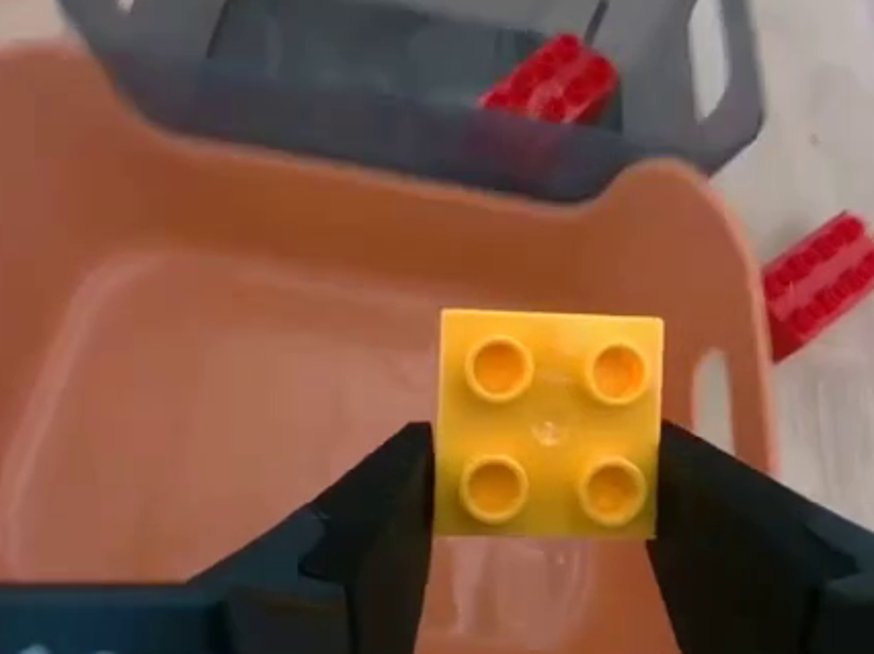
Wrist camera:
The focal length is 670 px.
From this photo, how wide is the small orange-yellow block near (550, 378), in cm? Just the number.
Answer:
3.1
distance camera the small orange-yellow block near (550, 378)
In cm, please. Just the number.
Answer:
9.2
